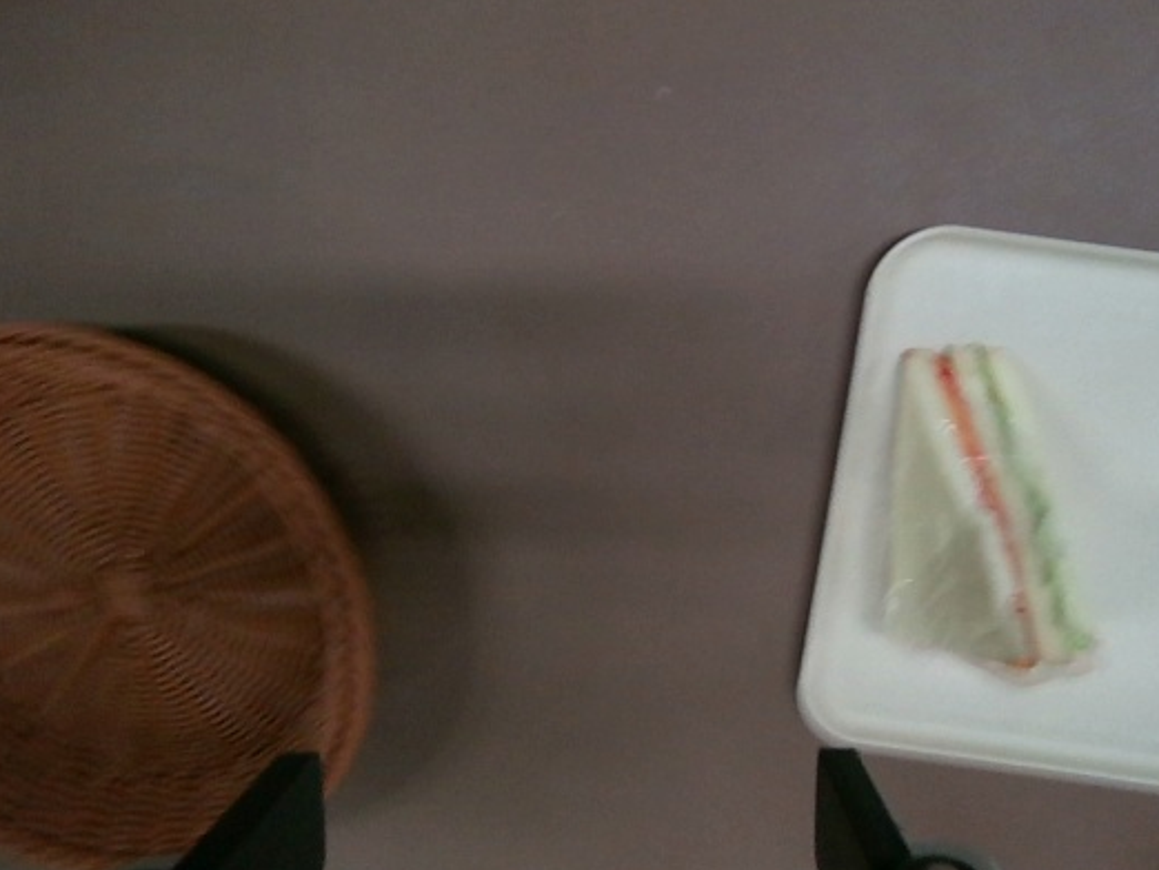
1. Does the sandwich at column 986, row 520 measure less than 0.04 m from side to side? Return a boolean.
False
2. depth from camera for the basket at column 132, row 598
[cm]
44.6 cm
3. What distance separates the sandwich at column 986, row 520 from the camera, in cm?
40.5 cm
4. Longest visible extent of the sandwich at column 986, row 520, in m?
0.163 m
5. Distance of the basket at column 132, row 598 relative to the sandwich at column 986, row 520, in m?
0.435 m
